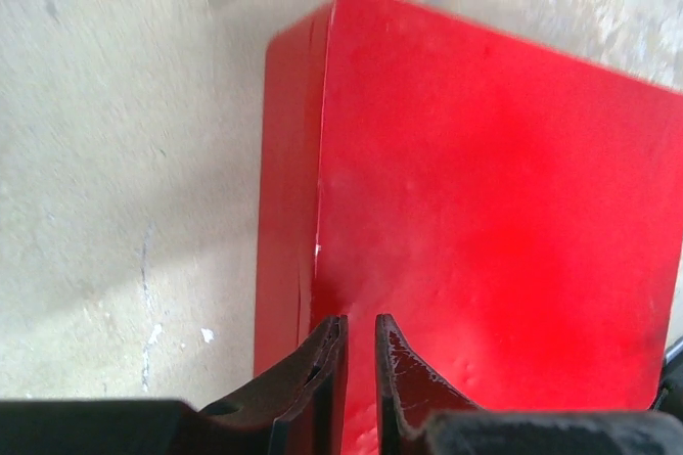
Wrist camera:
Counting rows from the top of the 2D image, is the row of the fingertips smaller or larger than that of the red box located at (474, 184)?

Larger.

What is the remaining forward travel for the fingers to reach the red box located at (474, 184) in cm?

5.8 cm.

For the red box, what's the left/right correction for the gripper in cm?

4.5 cm to the right.

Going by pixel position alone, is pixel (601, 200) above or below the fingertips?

Above.

